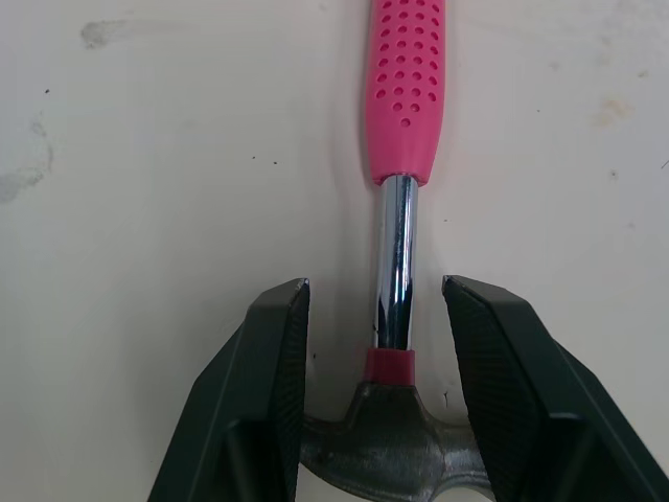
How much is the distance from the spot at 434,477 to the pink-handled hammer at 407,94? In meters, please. Around 0.090 m
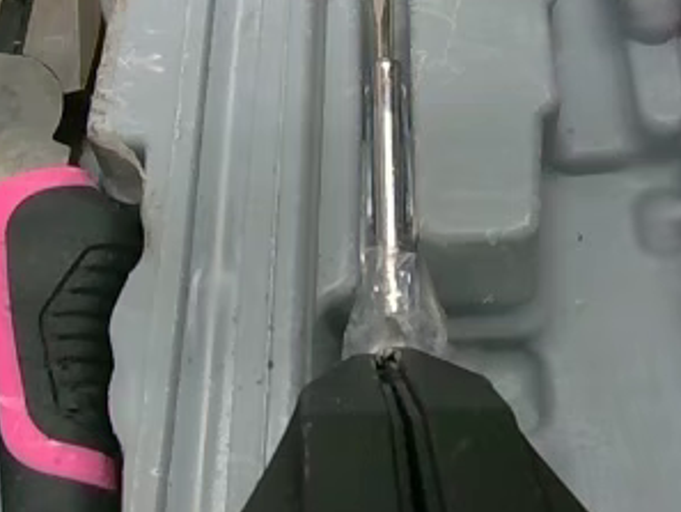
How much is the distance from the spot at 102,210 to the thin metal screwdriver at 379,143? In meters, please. Around 0.039 m
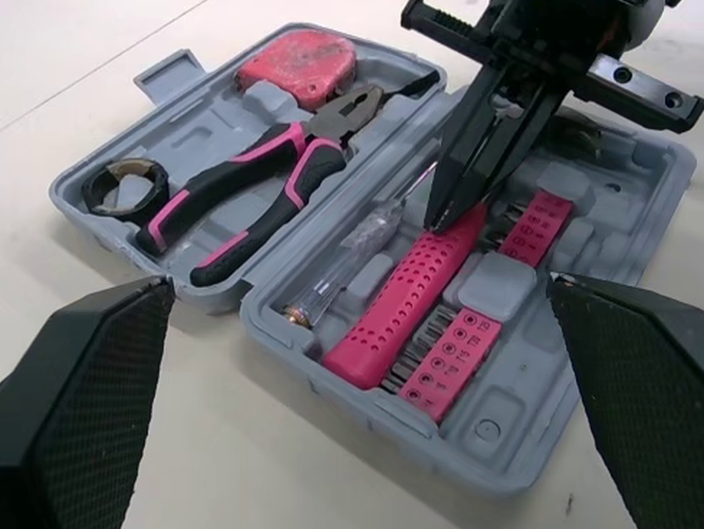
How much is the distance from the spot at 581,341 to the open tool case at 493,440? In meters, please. Around 0.107 m
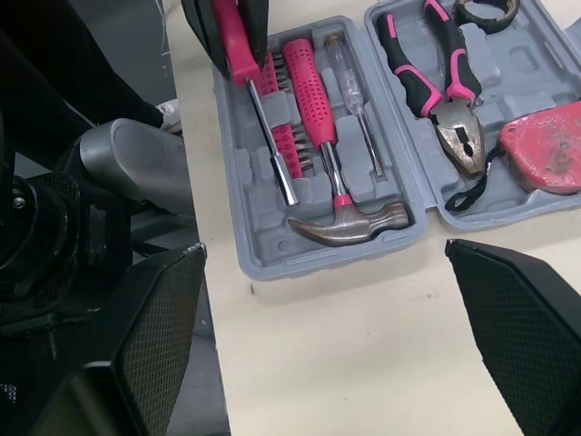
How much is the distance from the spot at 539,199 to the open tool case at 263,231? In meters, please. Around 0.170 m
